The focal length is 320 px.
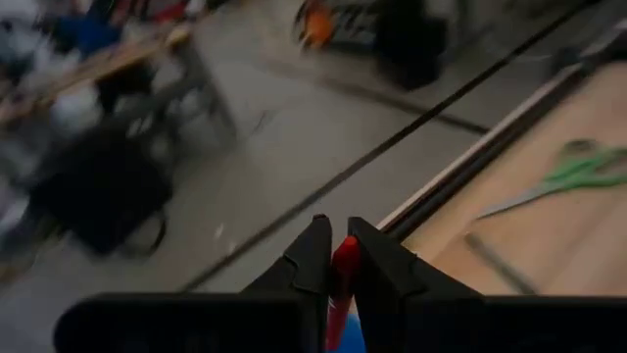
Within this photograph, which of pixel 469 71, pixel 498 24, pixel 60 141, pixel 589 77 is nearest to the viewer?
pixel 589 77

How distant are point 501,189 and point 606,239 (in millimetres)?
108

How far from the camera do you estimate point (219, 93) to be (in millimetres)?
2557

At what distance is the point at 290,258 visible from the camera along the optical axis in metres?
0.073

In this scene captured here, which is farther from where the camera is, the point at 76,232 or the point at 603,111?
the point at 76,232

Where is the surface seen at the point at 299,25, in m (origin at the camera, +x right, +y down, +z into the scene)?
(-0.189, -1.789, 3.666)

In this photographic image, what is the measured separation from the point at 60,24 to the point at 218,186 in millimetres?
1609

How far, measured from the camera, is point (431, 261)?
342 mm

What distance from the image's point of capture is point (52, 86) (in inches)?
73.94

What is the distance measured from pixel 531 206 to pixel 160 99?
2303 millimetres

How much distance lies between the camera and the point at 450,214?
382 mm

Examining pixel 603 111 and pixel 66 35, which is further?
pixel 66 35

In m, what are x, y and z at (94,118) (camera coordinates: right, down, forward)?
(-1.566, -0.433, 2.227)

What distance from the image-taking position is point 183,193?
217.2 cm

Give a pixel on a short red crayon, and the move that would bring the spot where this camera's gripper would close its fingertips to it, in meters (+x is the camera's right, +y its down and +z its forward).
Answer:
(342,264), offset (-0.003, 0.005, -0.021)

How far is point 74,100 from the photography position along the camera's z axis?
2.147 meters

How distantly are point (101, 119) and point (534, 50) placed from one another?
3039 mm

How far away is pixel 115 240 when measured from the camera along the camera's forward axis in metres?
1.838
